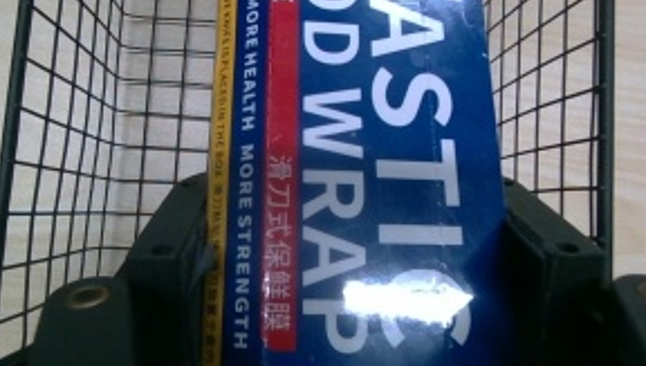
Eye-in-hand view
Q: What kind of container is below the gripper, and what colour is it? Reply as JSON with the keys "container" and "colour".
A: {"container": "wire basket", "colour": "black"}
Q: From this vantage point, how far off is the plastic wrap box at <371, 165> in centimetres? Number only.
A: 8.2
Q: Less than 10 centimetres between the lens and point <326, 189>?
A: yes
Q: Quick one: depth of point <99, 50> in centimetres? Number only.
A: 18.9
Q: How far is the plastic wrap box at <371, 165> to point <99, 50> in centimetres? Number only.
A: 15.3
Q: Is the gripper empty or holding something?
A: Holding something
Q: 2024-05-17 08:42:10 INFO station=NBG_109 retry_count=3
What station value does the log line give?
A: NBG_109
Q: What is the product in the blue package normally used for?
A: It is used for wrapping and covering food to keep it fresh.
